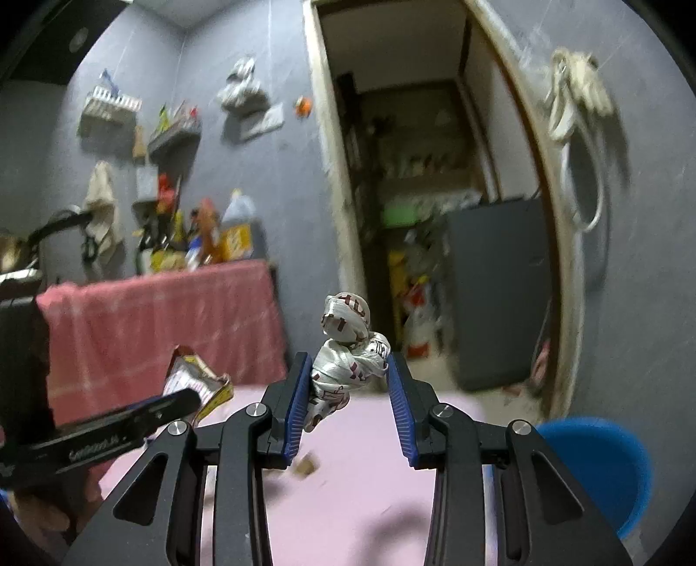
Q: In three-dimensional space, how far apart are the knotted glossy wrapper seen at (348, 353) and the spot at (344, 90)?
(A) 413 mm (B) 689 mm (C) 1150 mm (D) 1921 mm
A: (D)
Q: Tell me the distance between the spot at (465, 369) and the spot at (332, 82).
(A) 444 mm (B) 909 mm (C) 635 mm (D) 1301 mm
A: (D)
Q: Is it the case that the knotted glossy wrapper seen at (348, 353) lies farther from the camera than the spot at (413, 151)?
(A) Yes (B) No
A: (B)
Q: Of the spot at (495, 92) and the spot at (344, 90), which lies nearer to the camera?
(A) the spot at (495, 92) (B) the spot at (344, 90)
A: (A)
